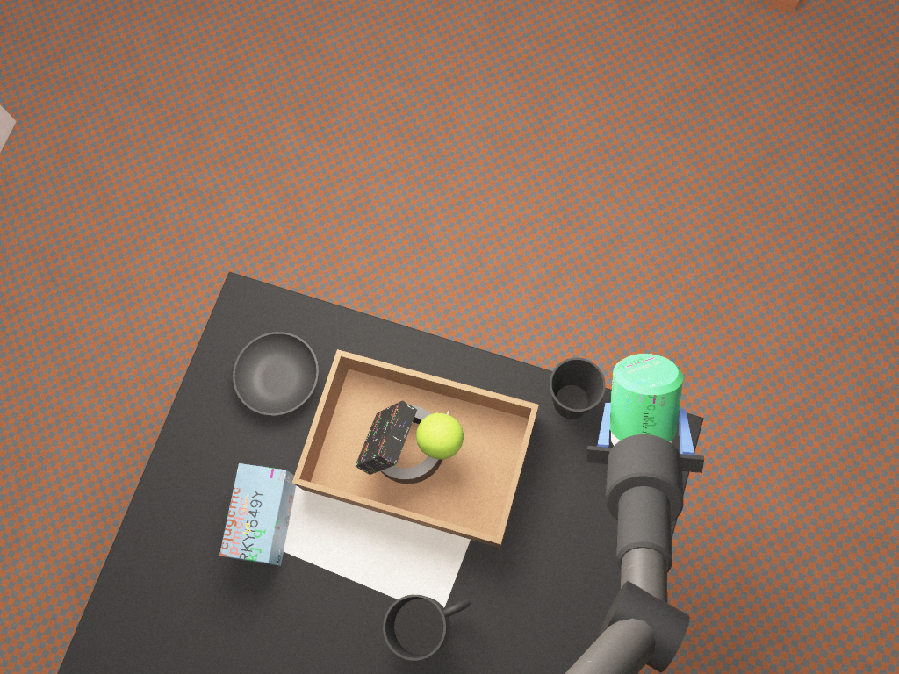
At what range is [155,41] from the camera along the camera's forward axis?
2303 millimetres

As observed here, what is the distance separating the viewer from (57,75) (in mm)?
2288

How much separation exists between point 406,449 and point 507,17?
4.412 feet

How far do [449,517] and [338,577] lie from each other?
0.588ft

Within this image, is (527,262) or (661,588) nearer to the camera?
(661,588)

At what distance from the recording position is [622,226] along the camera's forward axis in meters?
2.098

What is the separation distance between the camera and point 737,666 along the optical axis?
181.5 cm

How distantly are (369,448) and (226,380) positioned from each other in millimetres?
284

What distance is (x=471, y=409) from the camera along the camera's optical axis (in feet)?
4.486

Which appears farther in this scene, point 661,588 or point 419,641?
point 419,641

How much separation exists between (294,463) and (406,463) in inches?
6.53

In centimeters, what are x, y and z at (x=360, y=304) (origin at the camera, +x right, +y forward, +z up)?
(-20.1, 207.4, 7.4)

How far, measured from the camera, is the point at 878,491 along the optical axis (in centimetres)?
190.0

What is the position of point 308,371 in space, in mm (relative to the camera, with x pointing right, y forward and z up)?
(-213, 1389, -52)

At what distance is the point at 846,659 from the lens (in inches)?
71.22

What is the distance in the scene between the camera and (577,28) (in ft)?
7.401
